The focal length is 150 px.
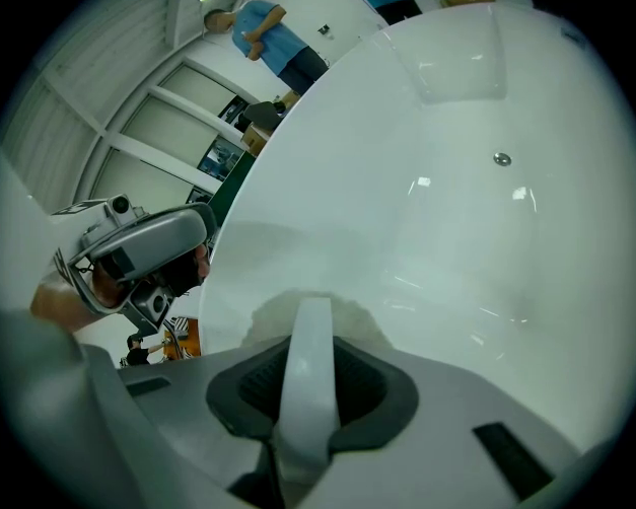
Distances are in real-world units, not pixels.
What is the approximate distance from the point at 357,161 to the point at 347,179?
68 millimetres

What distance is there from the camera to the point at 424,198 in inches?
17.62

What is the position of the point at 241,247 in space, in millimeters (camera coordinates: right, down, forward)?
(-146, -13, 276)

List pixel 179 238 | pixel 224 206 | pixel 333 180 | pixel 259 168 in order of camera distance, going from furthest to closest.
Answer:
pixel 224 206
pixel 333 180
pixel 259 168
pixel 179 238

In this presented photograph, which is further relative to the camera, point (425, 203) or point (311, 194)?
point (425, 203)

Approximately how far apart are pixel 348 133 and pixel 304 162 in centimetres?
16.8

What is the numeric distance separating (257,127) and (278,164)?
1.998 meters

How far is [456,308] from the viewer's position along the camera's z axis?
11.60 inches

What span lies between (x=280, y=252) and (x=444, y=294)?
426mm

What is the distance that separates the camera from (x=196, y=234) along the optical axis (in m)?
0.083

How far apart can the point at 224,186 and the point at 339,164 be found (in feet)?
5.841

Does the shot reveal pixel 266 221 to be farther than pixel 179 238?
Yes

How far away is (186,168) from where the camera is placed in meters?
1.592

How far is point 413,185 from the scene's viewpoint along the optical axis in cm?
48.4

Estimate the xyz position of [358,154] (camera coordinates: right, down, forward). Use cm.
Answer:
(11.0, -27.3, 37.2)

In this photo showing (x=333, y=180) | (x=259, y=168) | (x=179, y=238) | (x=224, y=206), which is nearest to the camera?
(x=179, y=238)

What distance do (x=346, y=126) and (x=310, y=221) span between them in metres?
0.281

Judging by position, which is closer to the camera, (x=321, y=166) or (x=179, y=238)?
(x=179, y=238)

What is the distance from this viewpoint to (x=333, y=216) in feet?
1.209

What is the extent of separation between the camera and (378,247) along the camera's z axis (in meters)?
0.454

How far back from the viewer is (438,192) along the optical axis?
16.47 inches

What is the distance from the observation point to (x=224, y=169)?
2127mm

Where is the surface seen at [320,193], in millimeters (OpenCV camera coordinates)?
(5, -141, 339)
